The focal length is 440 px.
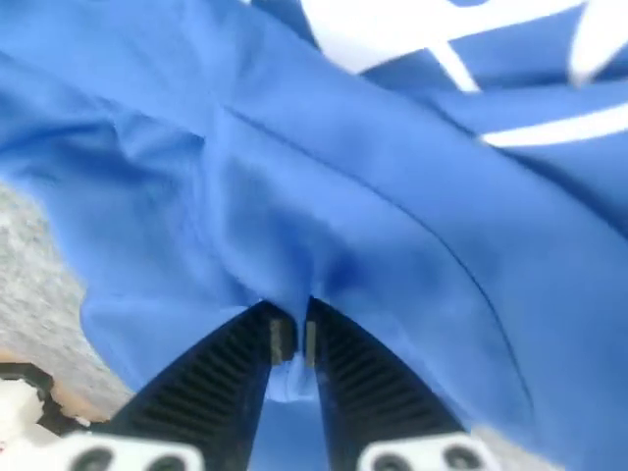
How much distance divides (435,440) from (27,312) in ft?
0.618

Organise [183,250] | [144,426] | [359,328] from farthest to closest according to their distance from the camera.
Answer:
[183,250] → [359,328] → [144,426]

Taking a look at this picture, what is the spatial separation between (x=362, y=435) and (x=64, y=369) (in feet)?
0.627

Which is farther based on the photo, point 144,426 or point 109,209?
point 109,209

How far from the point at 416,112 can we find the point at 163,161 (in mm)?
70

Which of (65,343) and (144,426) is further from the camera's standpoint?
(65,343)

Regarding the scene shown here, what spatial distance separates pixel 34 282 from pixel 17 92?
0.093m

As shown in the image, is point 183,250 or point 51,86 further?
point 183,250

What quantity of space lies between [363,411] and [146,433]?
0.041 metres

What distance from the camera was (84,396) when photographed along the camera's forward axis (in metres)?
0.227

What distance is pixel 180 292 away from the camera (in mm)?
147

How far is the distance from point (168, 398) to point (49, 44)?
0.288ft

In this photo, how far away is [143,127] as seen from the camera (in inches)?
4.67

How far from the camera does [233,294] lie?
5.65 inches

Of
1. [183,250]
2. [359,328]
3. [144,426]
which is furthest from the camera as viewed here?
[183,250]

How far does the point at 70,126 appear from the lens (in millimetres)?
121

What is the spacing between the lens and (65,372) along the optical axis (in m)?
0.218

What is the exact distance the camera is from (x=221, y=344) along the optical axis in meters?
0.105

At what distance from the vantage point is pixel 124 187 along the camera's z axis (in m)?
0.128

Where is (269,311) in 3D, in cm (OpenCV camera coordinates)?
(-1.5, 2.1, 12.2)

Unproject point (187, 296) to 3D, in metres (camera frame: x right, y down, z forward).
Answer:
(-0.045, 0.020, 0.147)

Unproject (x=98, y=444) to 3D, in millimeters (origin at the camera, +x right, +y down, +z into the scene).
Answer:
(-37, 34, 73)

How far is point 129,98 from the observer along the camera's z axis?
0.111 m
